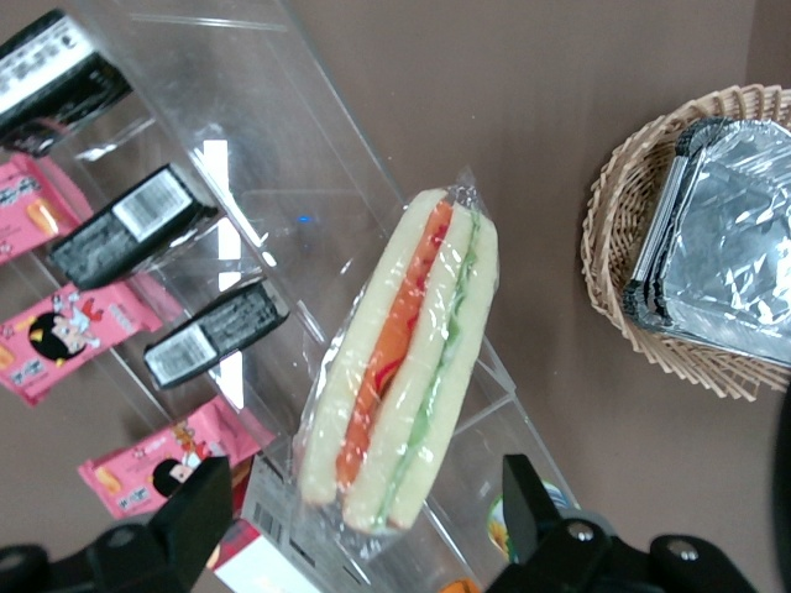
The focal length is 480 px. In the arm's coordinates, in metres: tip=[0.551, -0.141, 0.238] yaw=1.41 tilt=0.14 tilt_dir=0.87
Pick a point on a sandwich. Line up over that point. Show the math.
Sandwich: pixel (401, 358)
Where the gripper would land: (371, 459)
Offset right in the image ≈ 0.013 m
Offset up in the image ≈ 0.023 m
Image right, in the arm's axes = (cos(yaw), sin(yaw)) = (cos(1.41), sin(1.41)) = (0.160, 0.987)
Image up, in the arm's axes = (-sin(yaw), cos(yaw)) = (-0.987, 0.160)
Move = offset right × image right + offset up × image up = 0.013 × (0.160, 0.987) + 0.023 × (-0.987, 0.160) = (-0.021, 0.017) m
Target = tip + move = (0.551, -0.141) + (-0.021, 0.017) = (0.530, -0.124) m
Length of the move = √((-0.021)² + 0.017²) = 0.027 m
Lined up before the move (within 0.02 m)? 0.027 ≥ 0.02, so no
